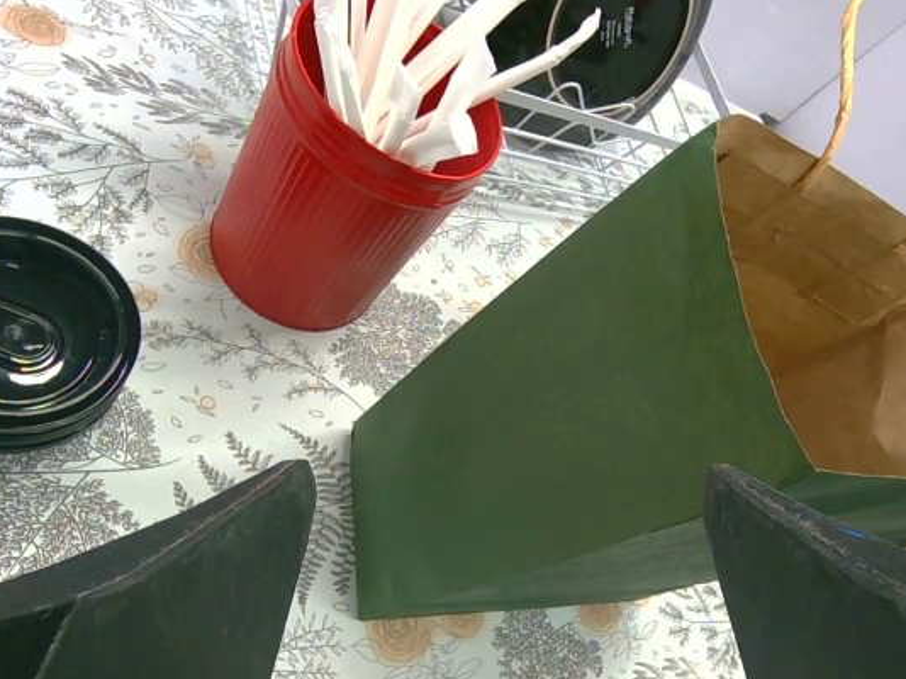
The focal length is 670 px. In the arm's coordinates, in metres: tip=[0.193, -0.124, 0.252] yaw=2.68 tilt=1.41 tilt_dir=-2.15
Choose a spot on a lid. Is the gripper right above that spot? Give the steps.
Lid: pixel (60, 313)
Going straight down, the gripper lands at: (222, 624)
Offset right in the picture ≈ -0.104 m
Offset up in the picture ≈ 0.112 m
Picture right, in the arm's axes = (cos(yaw), sin(yaw)) = (cos(2.68), sin(2.68)) = (-0.895, 0.445)
Picture up, in the arm's axes = (-sin(yaw), cos(yaw)) = (-0.445, -0.895)
Move = offset right × picture right + offset up × picture up = -0.104 × (-0.895, 0.445) + 0.112 × (-0.445, -0.895) = (0.043, -0.147) m
New position = tip + move = (0.193, -0.124) + (0.043, -0.147) = (0.236, -0.271) m
Distance to move = √(0.043² + (-0.147)²) = 0.153 m
Lined up (within 0.02 m)? 0.153 ≥ 0.02, so no
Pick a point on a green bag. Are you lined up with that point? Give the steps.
Green bag: pixel (738, 318)
Going straight down, the gripper lands at: (222, 624)
Offset right in the picture ≈ 0.048 m
Offset up in the picture ≈ 0.045 m
Picture right, in the arm's axes = (cos(yaw), sin(yaw)) = (cos(2.68), sin(2.68)) = (-0.895, 0.445)
Picture up, in the arm's axes = (-sin(yaw), cos(yaw)) = (-0.445, -0.895)
Move = offset right × picture right + offset up × picture up = 0.048 × (-0.895, 0.445) + 0.045 × (-0.445, -0.895) = (-0.063, -0.019) m
New position = tip + move = (0.193, -0.124) + (-0.063, -0.019) = (0.130, -0.143) m
Distance to move = √((-0.063)² + (-0.019)²) = 0.066 m
Lined up (within 0.02 m)? 0.066 ≥ 0.02, so no
